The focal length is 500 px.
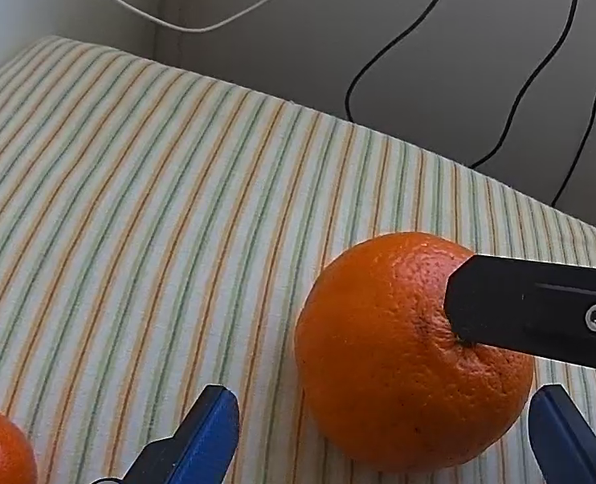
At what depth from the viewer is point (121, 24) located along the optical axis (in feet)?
1.087

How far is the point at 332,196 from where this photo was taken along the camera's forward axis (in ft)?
0.688

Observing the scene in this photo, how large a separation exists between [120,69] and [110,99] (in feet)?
0.076

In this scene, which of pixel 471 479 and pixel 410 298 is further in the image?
pixel 471 479

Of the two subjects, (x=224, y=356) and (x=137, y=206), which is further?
(x=137, y=206)

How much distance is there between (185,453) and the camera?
8.8cm

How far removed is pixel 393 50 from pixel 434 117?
7.0 cm

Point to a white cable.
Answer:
[119, 1]

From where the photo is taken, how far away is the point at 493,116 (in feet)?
1.228

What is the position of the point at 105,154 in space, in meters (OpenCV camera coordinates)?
(-0.082, -0.037, 0.194)

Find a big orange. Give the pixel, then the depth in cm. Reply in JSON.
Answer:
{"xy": [402, 362], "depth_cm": 11.5}

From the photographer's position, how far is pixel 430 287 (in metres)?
0.123

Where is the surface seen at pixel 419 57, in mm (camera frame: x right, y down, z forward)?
(89, -143, 352)

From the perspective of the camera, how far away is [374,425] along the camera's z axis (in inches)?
4.62

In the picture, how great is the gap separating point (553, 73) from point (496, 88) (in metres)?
0.049

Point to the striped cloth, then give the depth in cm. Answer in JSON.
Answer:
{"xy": [112, 227], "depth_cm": 17.4}

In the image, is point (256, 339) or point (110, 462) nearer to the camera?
point (110, 462)

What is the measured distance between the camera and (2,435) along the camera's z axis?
99 mm

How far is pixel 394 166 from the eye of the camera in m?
0.231

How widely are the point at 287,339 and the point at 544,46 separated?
0.302 metres
